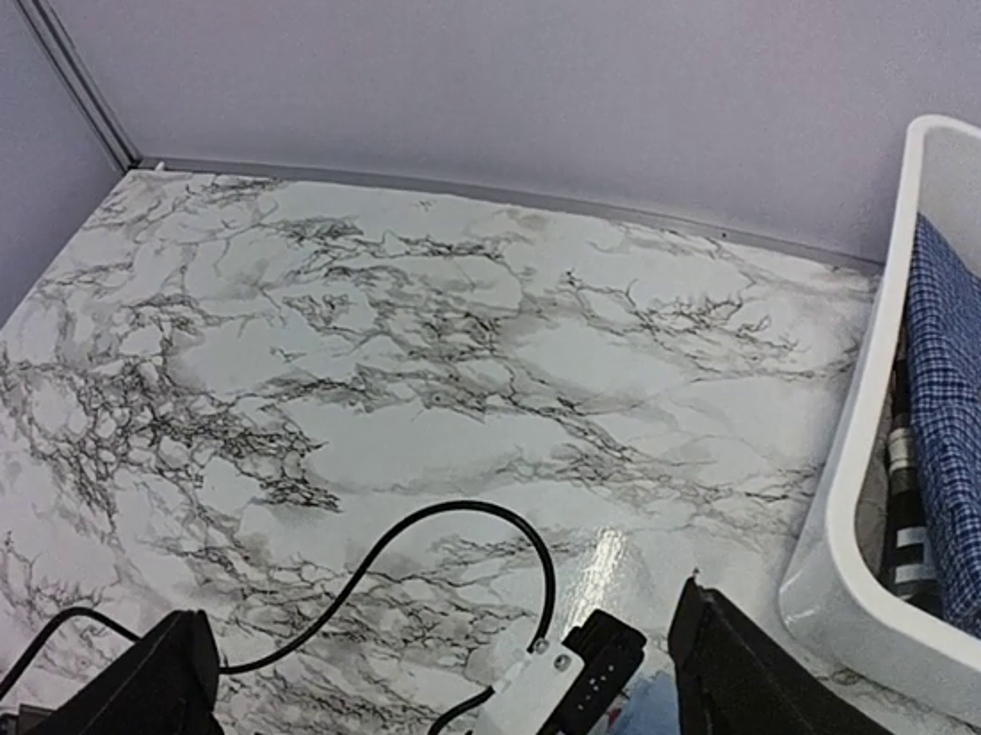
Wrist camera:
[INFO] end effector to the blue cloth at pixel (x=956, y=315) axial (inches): 7.3
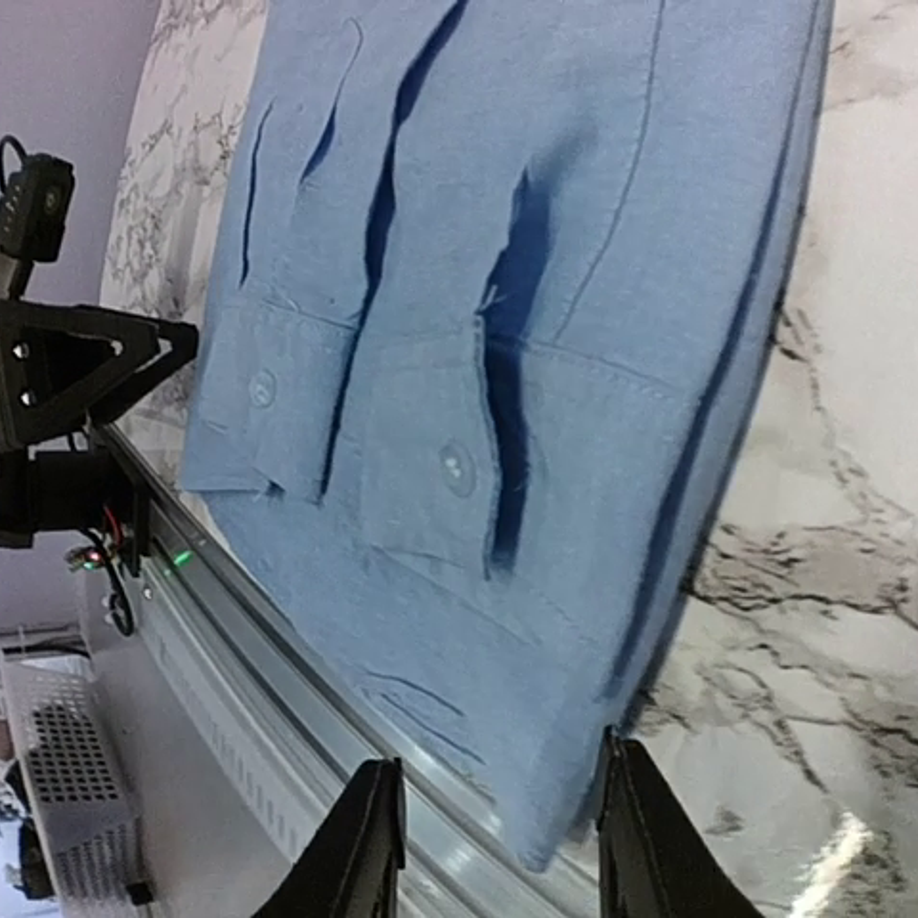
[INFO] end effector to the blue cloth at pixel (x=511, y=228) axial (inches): 3.4
